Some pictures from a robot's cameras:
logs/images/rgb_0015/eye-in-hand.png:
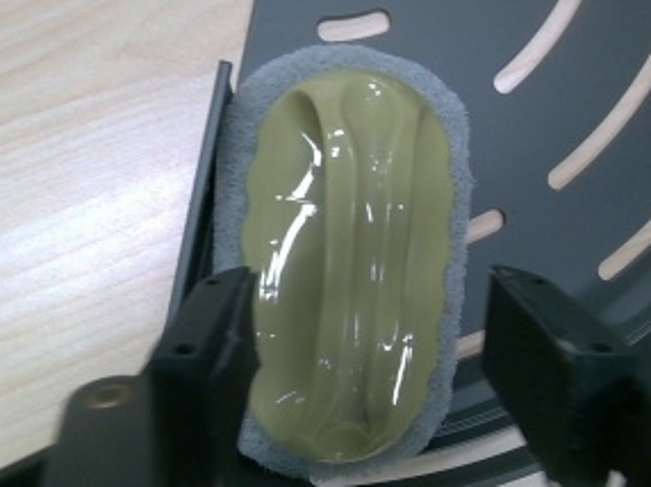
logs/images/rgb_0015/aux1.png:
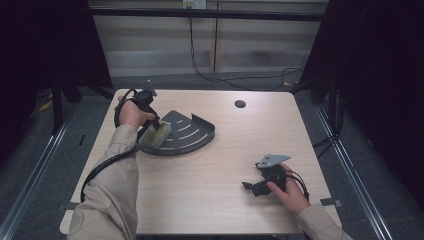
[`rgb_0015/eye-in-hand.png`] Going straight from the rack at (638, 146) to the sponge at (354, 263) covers 12.8 cm.
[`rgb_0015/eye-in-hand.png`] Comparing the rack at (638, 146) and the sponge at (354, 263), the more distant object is the rack.
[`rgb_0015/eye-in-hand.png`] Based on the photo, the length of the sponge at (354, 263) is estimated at 14.0 cm.
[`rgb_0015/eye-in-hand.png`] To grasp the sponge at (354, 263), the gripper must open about 7.8 cm.
